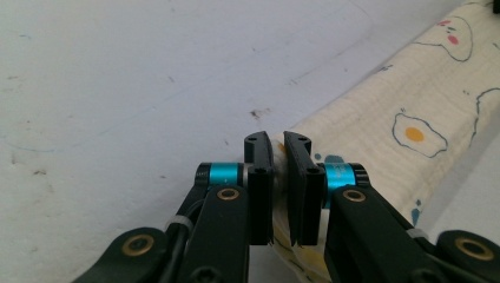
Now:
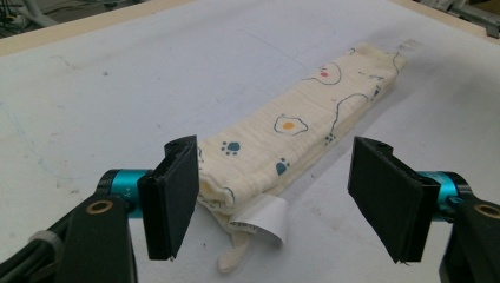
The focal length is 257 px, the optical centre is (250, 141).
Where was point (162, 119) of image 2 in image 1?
[176, 70]
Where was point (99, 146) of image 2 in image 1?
[82, 103]
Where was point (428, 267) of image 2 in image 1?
out of view
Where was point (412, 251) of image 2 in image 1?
on the gripper
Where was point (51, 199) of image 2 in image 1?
[0, 183]
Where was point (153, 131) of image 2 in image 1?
[164, 86]
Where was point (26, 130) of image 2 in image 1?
out of view
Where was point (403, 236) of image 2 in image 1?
on the gripper
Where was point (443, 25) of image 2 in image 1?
out of view
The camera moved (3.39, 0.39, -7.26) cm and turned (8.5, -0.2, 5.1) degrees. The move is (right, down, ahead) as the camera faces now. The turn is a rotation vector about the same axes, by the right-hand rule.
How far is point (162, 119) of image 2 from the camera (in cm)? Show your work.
In image 1: (176, 70)
Lens distortion: small
Without the rotation = (176, 70) rotated by (-8.5, 0.2, -5.1) degrees = (175, 116)
Parallax in x = 175 - 162 = 13 px
Pixels from centre = 175 - 250 = -75 px
Depth = (focal length · move right - pixels from centre · move ahead) / parallax = (257 · 3.39 - (-75) · (-7.26)) / 13 = (871.23 - 544.5) / 13 = 326.73 / 13 = 25.1 cm
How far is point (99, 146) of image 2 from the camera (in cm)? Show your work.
In image 1: (82, 103)
Lens distortion: small
Without the rotation = (82, 103) rotated by (-8.5, 0.2, -5.1) degrees = (83, 156)
Parallax in x = 83 - 99 = -16 px
Pixels from centre = 83 - 250 = -167 px
Depth = (focal length · move right - pixels from centre · move ahead) / parallax = (257 · 3.39 - (-167) · (-7.26)) / (-16) = (871.23 - 1212.42) / (-16) = -341.19 / (-16) = 21.3 cm
